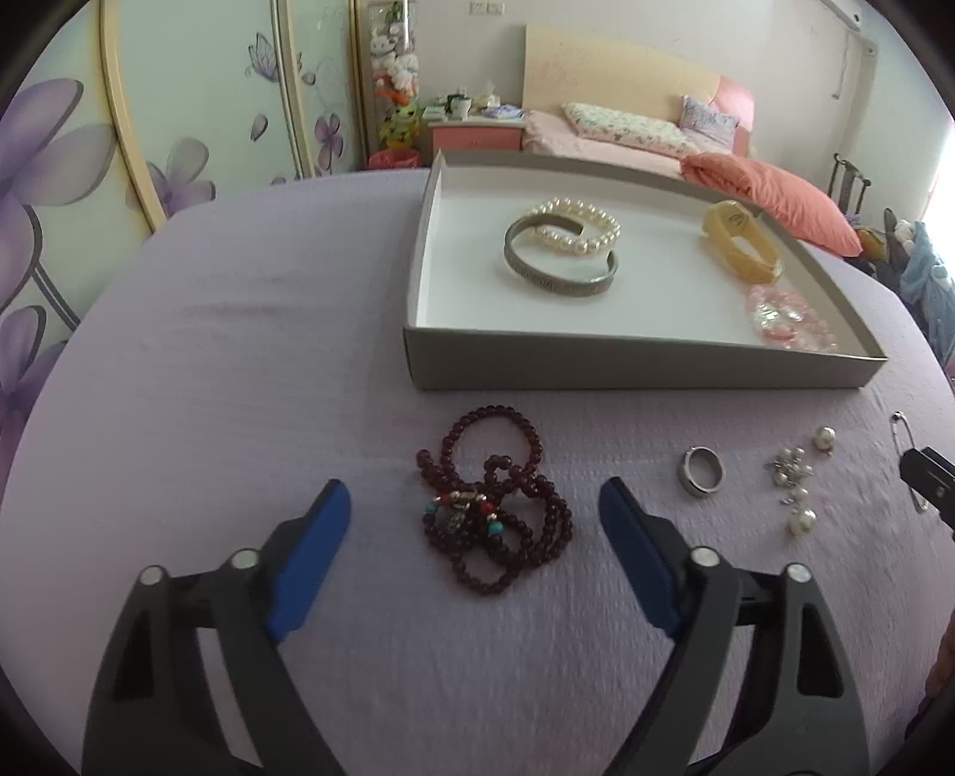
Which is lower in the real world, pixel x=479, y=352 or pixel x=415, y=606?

pixel x=415, y=606

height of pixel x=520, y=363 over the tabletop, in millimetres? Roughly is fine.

~19 mm

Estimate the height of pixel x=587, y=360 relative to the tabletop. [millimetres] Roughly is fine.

~22 mm

